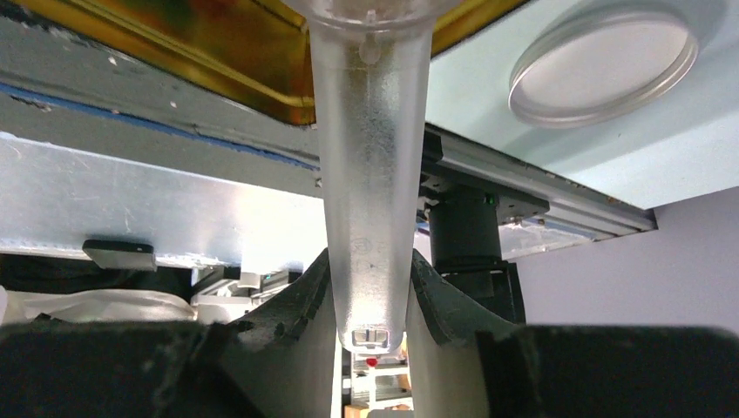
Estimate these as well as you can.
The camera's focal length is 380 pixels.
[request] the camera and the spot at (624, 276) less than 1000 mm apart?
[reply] yes
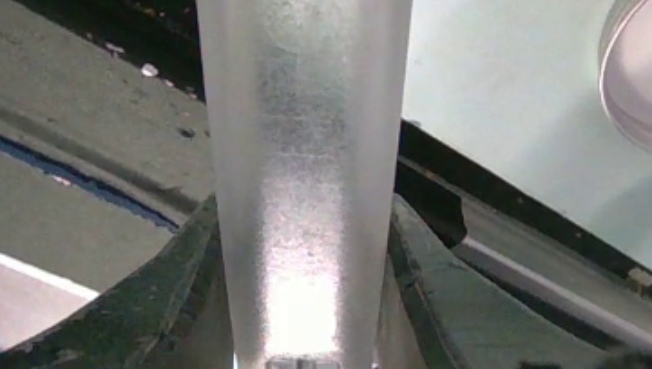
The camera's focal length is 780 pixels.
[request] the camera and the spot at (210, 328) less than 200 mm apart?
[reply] yes
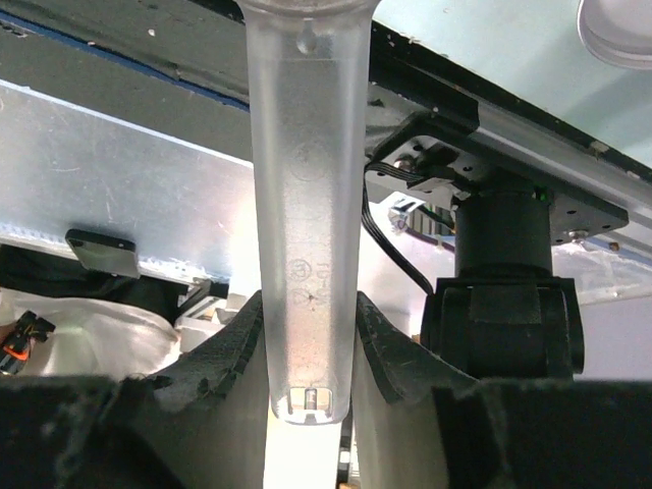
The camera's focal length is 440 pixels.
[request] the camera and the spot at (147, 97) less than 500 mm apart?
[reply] yes
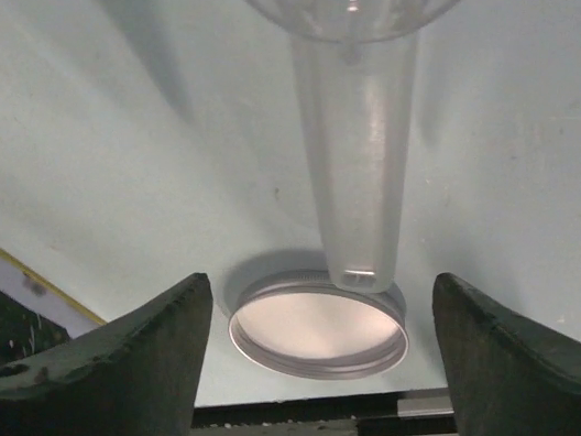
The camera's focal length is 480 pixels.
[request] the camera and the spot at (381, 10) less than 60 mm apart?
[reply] no
